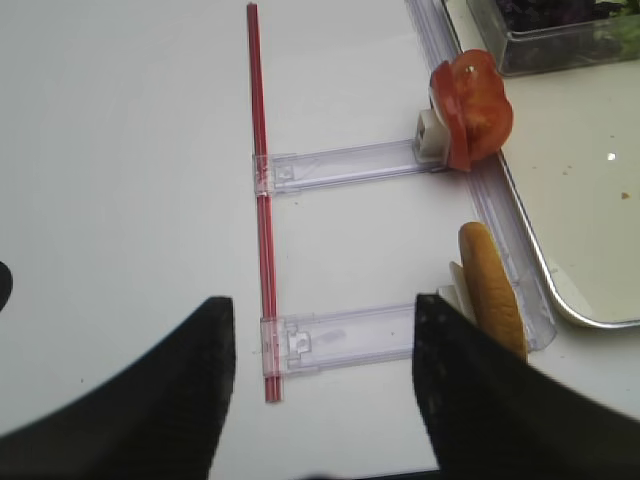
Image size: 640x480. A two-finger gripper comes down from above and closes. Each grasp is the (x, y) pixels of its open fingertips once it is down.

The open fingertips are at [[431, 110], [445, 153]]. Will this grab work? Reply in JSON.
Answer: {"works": false, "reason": "too_narrow"}

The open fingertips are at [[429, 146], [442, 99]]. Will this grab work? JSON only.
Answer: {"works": false, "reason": "finger_hits_object"}

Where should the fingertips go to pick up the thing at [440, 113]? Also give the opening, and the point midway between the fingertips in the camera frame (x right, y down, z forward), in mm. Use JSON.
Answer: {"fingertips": [[405, 127], [467, 117]], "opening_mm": 47, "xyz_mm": [87, -72, 372]}

